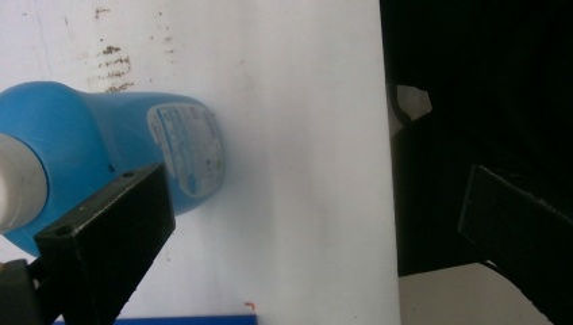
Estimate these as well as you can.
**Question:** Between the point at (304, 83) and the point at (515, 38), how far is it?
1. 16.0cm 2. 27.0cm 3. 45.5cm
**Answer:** 2.

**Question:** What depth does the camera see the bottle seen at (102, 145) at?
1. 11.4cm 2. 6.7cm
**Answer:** 1.

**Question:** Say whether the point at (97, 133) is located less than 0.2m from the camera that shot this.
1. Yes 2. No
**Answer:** 1.

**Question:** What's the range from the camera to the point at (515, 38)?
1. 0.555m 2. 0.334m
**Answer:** 2.

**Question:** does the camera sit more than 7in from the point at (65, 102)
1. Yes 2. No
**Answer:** 2.

